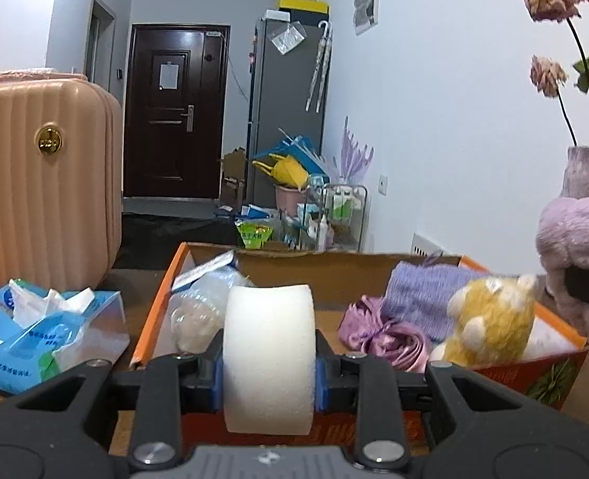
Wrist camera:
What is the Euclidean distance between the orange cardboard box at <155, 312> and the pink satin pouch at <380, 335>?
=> 17.8 cm.
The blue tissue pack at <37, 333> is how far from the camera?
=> 23.1 cm.
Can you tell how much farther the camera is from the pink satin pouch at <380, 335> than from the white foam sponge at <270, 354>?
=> 19.5 cm.
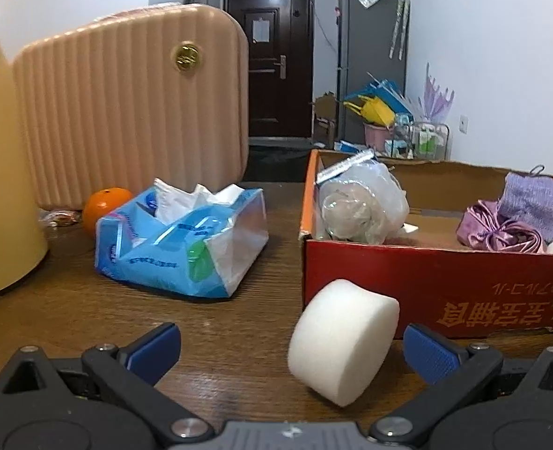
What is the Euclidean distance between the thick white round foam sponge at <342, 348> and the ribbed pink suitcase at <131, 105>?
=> 32.4 cm.
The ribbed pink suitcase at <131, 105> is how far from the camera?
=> 33.7 cm.
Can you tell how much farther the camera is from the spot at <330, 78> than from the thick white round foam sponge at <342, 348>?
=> 406.6 cm.
